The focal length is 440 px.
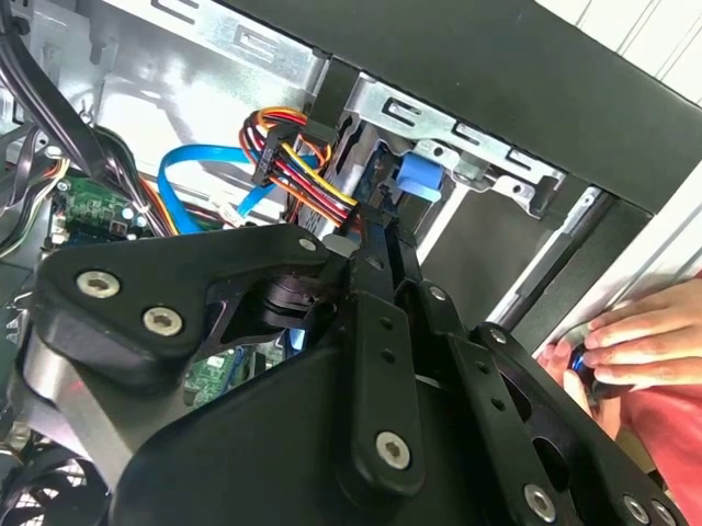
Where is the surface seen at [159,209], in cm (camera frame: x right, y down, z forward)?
(-10.8, -2.9, 24.7)

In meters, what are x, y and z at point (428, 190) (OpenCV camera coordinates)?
(0.029, -0.026, 0.159)

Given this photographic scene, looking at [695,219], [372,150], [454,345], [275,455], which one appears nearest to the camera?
[275,455]

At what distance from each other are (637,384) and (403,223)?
0.354 meters

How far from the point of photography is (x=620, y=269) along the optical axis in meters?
0.402

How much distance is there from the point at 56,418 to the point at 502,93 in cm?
13.5

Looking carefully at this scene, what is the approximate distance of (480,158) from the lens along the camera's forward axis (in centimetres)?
15.9

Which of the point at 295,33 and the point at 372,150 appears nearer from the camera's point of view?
the point at 295,33

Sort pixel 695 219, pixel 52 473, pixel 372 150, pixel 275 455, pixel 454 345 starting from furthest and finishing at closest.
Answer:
pixel 695 219, pixel 52 473, pixel 372 150, pixel 454 345, pixel 275 455

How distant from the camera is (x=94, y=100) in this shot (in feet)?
0.730

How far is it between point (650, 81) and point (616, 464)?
11.5 centimetres

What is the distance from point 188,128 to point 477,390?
27.4 cm

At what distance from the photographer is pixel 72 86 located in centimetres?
21.8

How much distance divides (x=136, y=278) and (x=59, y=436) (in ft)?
0.094

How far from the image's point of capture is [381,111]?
0.441 feet

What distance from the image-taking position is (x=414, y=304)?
0.124 meters

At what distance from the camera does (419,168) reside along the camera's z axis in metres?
0.157

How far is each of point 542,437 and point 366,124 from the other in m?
0.130

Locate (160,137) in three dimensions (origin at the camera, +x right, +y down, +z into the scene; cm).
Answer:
(-12.8, -8.4, 29.5)

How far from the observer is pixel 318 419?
0.071m

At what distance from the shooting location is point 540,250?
0.172 m

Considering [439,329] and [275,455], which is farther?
[439,329]

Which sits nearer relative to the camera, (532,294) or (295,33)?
(295,33)
